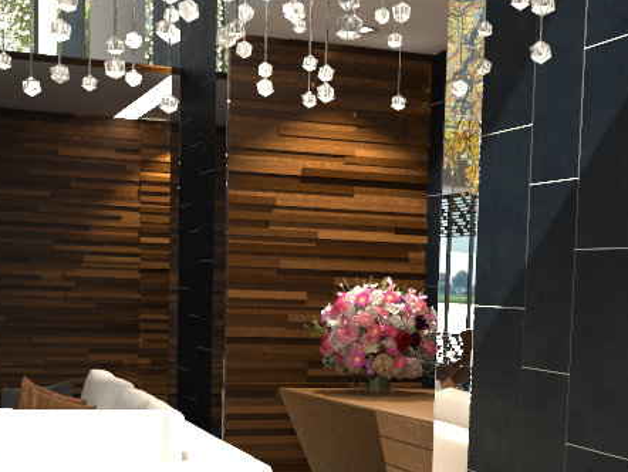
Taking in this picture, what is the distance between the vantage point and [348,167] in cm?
770

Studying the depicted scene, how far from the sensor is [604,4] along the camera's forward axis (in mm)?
3419

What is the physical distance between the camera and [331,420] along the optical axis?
23.8 ft

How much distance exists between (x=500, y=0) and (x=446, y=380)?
4.20 feet

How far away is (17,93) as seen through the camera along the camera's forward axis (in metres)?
10.4

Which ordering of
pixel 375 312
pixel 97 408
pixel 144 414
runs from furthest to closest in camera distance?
pixel 375 312, pixel 97 408, pixel 144 414

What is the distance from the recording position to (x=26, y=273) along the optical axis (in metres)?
11.3

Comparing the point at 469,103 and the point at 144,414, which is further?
the point at 144,414

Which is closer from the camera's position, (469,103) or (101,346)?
(469,103)

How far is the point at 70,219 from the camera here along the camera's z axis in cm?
1142

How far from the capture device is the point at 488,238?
13.2ft

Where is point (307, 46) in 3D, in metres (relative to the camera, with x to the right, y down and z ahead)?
(-0.03, -1.11, 7.62)

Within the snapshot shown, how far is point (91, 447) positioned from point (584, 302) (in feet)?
6.50

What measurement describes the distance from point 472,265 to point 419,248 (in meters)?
3.70

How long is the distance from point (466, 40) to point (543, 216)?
33.8 inches

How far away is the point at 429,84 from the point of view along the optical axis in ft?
25.8

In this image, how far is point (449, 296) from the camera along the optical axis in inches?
169

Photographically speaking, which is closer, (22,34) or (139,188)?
(22,34)

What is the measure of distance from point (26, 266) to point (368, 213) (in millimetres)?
4625

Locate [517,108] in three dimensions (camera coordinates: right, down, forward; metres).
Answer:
(0.64, -0.39, 3.88)

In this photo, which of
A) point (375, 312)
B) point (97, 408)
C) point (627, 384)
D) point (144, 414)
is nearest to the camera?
point (627, 384)

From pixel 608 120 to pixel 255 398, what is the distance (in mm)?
4471

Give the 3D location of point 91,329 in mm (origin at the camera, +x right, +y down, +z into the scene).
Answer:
(-2038, 871, 11460)
